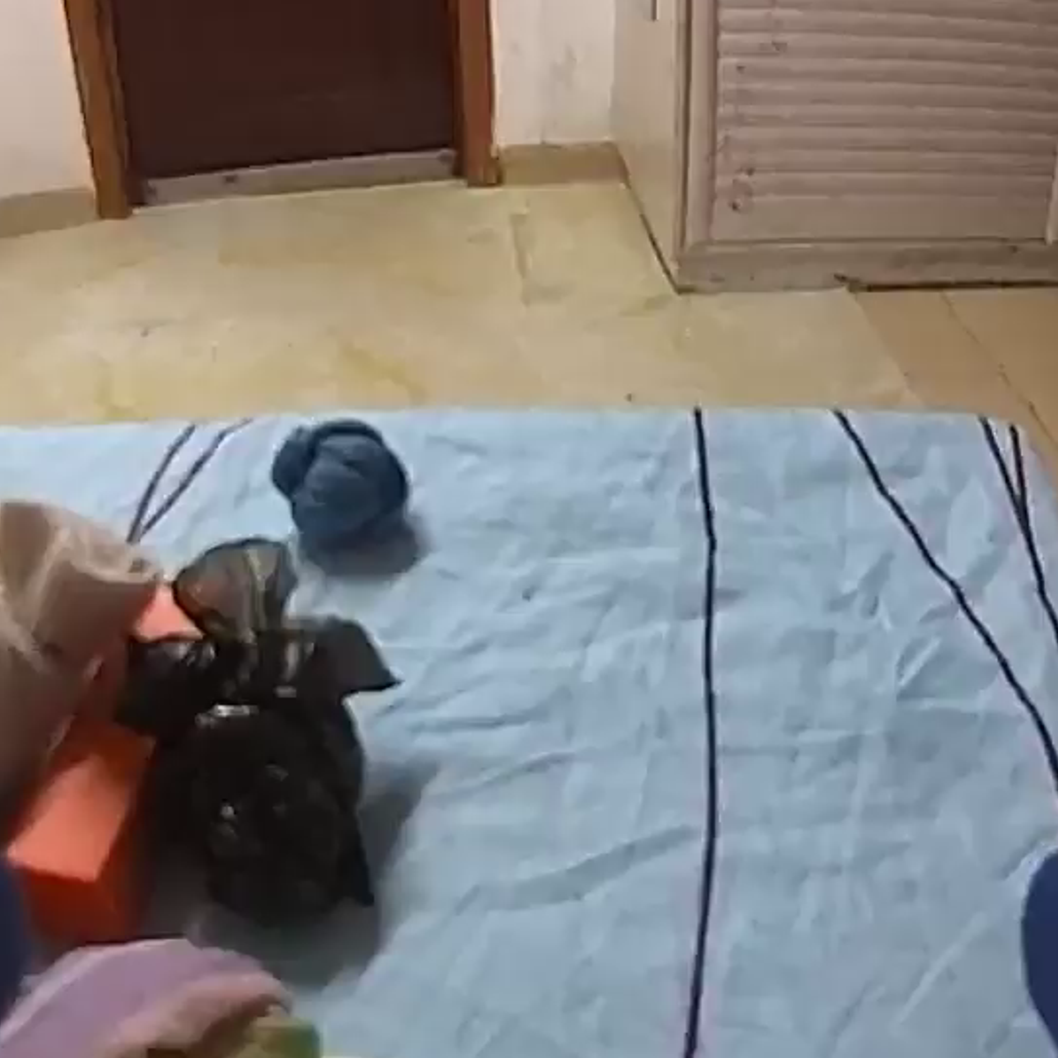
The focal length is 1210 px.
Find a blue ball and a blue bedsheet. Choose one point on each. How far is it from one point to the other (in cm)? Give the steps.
Blue ball: pixel (341, 476), depth ≈ 31.8 cm
Blue bedsheet: pixel (731, 749), depth ≈ 26.6 cm
Offset in the image plane ≈ 11.5 cm
Depth offset = 31.8 - 26.6 = 5.2 cm
Straight-line distance = sqrt(offset in the image plane^2 + depth offset^2) = sqrt(11.5^2 + 5.2^2) = 12.6 cm
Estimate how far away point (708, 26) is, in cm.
180.6
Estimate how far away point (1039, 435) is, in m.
1.71
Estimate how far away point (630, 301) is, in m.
2.08
